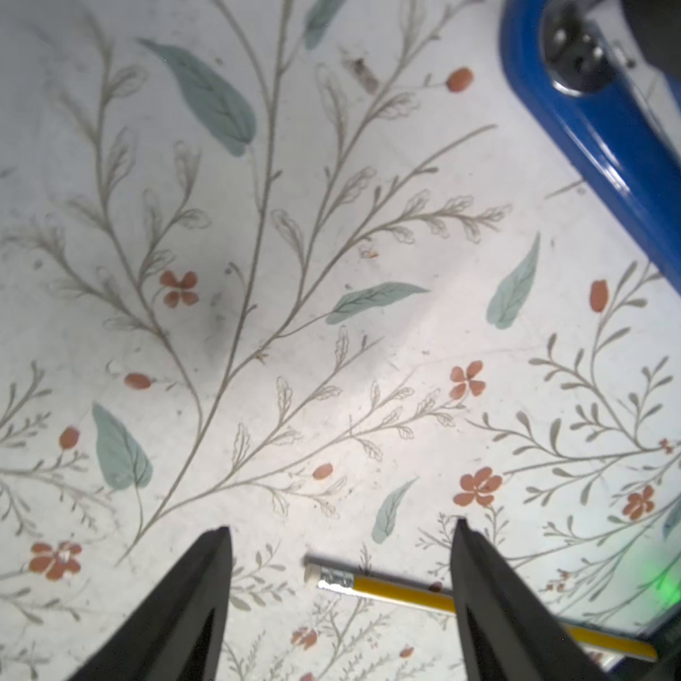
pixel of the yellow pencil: [402, 593]
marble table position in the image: Not found
